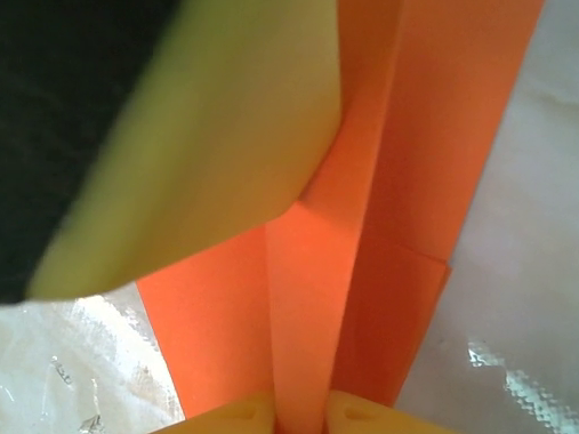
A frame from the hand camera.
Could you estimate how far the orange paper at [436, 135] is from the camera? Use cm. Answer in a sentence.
Looking through the camera, the orange paper at [436, 135] is about 9.2 centimetres away.

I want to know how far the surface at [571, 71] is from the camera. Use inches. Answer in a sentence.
The camera sees the surface at [571, 71] at a depth of 3.5 inches.

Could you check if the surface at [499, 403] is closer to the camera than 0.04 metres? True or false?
False.

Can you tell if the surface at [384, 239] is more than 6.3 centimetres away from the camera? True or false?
True.

